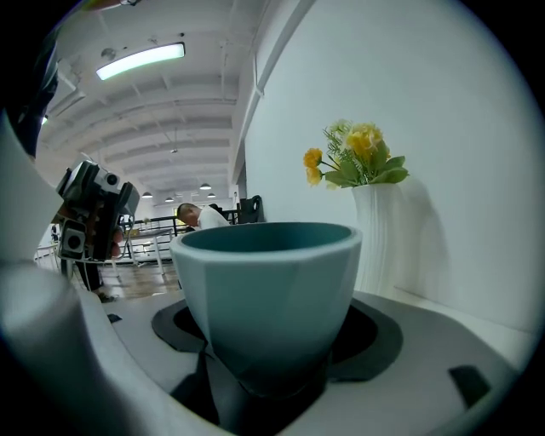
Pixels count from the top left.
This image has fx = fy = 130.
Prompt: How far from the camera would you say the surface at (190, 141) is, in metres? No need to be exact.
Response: 3.39 metres.

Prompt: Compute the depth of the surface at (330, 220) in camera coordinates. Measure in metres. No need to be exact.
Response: 0.44 metres.

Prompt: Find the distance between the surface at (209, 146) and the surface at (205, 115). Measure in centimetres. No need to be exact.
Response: 121 centimetres.

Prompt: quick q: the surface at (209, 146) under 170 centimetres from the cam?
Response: Nope.

